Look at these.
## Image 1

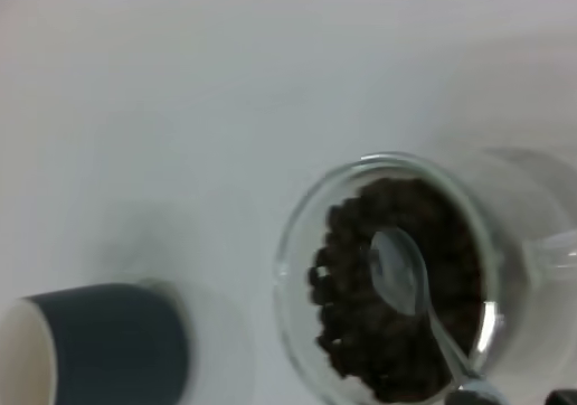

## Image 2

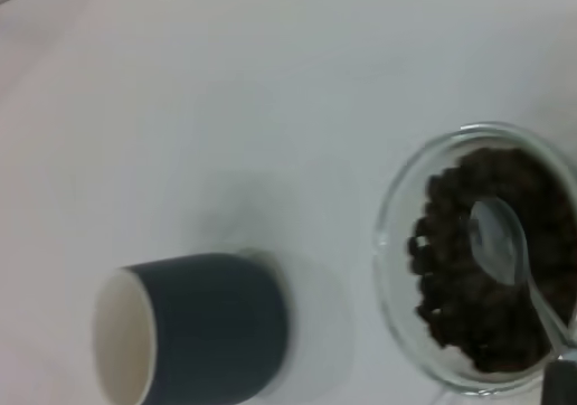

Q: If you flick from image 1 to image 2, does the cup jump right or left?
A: right
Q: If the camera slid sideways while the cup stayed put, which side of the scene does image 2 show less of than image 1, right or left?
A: right
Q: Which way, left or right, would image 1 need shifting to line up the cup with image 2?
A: right
